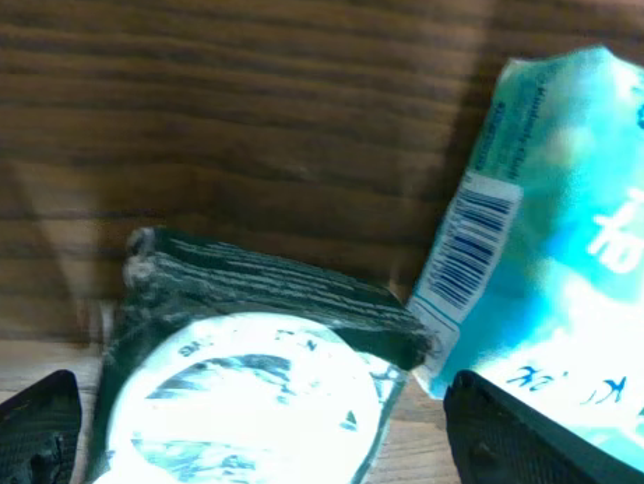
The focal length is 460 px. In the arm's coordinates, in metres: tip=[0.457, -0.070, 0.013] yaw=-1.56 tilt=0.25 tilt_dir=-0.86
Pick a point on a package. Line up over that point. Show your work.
Package: pixel (266, 347)
Spot straight below the gripper: (254, 397)
Offset right in the picture: about 0.001 m
Offset up in the picture: about 0.015 m
Picture right, in the arm's axes = (cos(yaw), sin(yaw)) = (cos(-1.56), sin(-1.56)) = (0.011, -1.000)
Picture up, in the arm's axes = (-sin(yaw), cos(yaw)) = (1.000, 0.011)
Move = offset right * picture right + offset up * picture up = 0.001 * (0.011, -1.000) + 0.015 * (1.000, 0.011) = (0.015, -0.001) m
Target = tip + move = (0.457, -0.070) + (0.015, -0.001) = (0.472, -0.071) m
Distance to move = sqrt(0.015^2 + (-0.001)^2) = 0.015 m
Already lined up (within 0.02 m)? 0.015 < 0.02, so yes
